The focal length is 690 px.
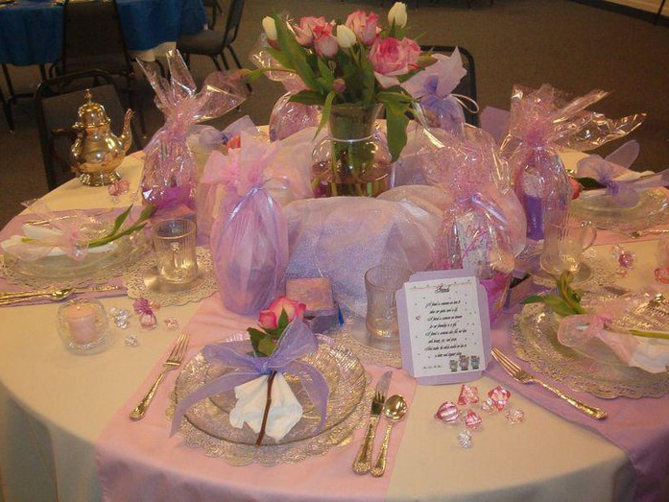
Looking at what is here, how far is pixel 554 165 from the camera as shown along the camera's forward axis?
5.09 feet

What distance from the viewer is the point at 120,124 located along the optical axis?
97.5 inches

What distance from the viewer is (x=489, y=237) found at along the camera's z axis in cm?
125

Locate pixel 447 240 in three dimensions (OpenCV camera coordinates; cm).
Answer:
(21, -2, 128)

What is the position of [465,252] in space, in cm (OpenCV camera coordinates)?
(24, 0, 127)

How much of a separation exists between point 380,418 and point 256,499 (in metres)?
0.23

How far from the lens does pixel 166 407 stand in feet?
3.59

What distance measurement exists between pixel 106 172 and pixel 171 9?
2.94 meters

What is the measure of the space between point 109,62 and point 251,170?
341cm

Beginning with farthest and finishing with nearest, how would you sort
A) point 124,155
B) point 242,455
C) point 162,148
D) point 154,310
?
1. point 124,155
2. point 162,148
3. point 154,310
4. point 242,455

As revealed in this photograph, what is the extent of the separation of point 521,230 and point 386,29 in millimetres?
519

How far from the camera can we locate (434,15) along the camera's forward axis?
772cm

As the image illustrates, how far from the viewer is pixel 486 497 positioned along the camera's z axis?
0.94m

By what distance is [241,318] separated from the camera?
4.34ft

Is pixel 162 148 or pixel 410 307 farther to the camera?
pixel 162 148

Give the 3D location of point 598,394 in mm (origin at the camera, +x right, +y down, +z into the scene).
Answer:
(419, 227, 1094)

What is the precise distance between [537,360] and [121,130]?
1.84 m

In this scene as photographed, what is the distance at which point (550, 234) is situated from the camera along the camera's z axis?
4.70ft

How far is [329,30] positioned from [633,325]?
2.63 feet

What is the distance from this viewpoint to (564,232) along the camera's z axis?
1.42m

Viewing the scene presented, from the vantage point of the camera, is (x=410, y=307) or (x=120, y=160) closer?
(x=410, y=307)

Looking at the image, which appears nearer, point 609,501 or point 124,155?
point 609,501

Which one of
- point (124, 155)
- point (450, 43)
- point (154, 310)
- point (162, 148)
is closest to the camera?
point (154, 310)
